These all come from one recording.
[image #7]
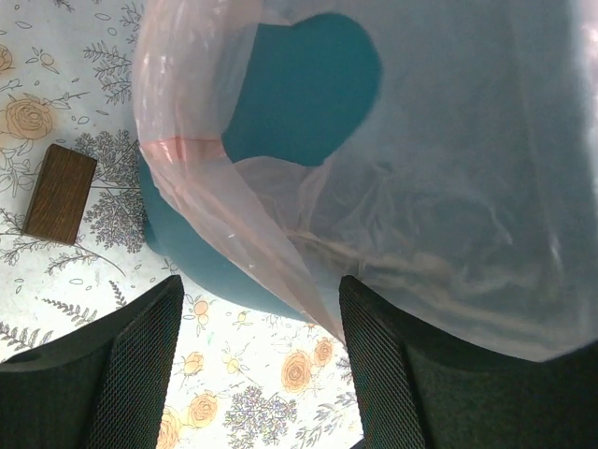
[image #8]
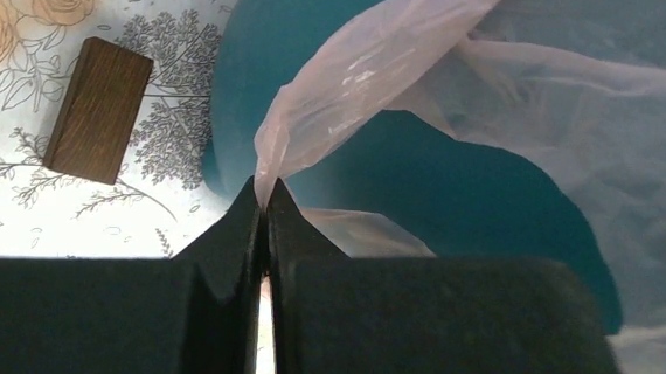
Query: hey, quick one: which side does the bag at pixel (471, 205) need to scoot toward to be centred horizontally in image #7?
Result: left
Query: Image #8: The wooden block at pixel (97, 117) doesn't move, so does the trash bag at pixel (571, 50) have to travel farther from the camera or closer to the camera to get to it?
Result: farther
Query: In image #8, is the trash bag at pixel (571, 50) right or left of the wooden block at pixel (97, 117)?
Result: right
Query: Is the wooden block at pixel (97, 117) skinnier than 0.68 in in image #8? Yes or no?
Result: No
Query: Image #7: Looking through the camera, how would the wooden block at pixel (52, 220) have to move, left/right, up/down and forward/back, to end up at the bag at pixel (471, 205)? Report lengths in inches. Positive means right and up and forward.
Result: (7.8, 0.1, -4.8)
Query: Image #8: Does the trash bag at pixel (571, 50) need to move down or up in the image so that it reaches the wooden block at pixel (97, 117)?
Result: down
